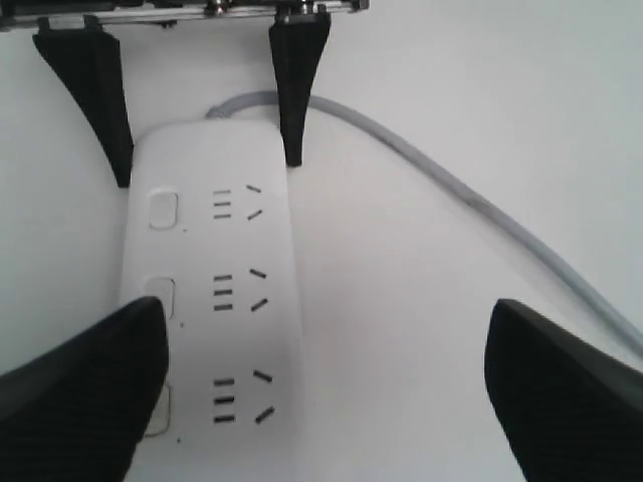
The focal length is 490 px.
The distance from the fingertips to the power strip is 11 centimetres.
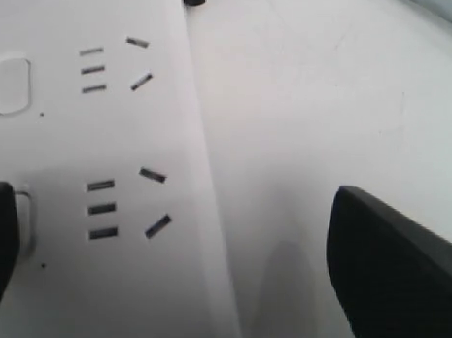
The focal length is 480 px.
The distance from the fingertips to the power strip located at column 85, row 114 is 4 centimetres.
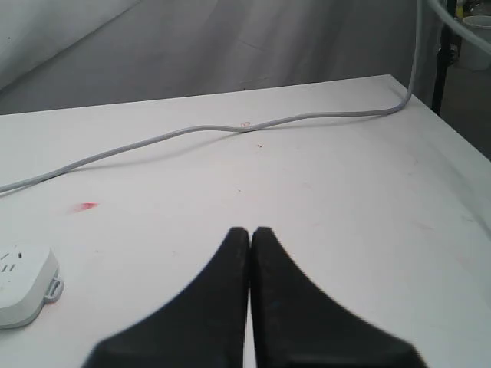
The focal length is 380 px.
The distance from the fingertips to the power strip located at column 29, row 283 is 25 centimetres.
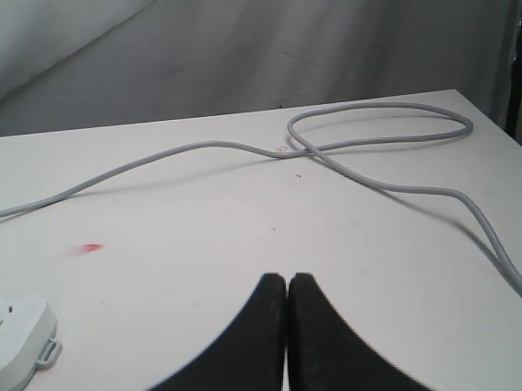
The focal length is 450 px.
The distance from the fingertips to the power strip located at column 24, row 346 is 25 centimetres.
